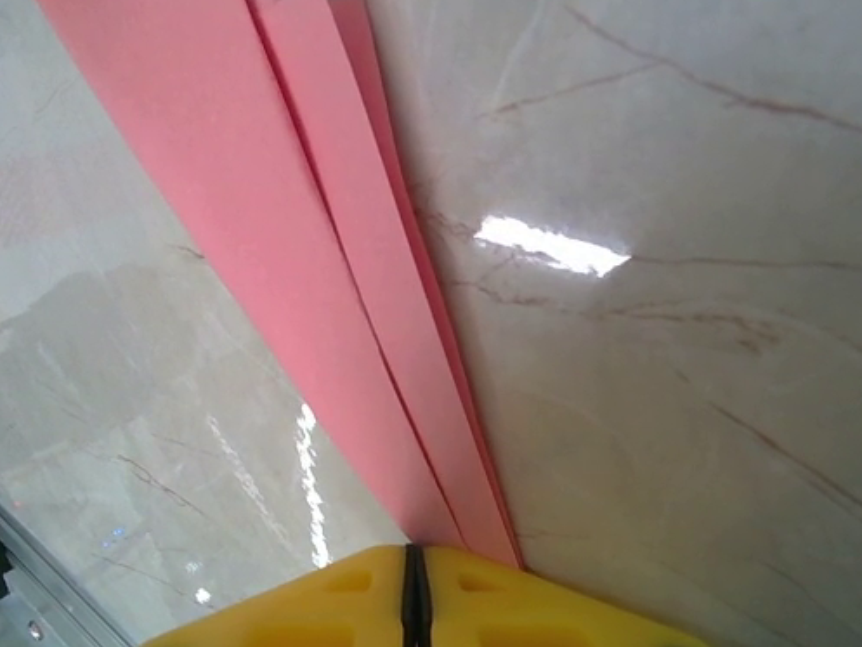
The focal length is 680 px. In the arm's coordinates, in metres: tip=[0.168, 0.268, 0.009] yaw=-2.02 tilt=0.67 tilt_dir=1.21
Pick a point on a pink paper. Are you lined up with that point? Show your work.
Pink paper: pixel (306, 44)
Where the gripper would land if lowered vertically: (429, 569)
Gap right in the picture ~ -0.012 m
Gap up in the picture ~ 0.067 m
Picture right, in the arm's axes = (cos(yaw), sin(yaw)) = (cos(-2.02), sin(-2.02)) = (-0.434, -0.901)
Picture up, in the arm's axes = (-sin(yaw), cos(yaw)) = (0.901, -0.434)
Move = gap right * picture right + gap up * picture up = -0.012 * (-0.434, -0.901) + 0.067 * (0.901, -0.434) = (0.066, -0.018) m
Goal = tip + move = (0.168, 0.268) + (0.066, -0.018) = (0.234, 0.250) m
Distance to move = sqrt(0.066**2 + (-0.018)**2) = 0.068 m
Lined up (within 0.02 m)? 0.068 >= 0.02, so no
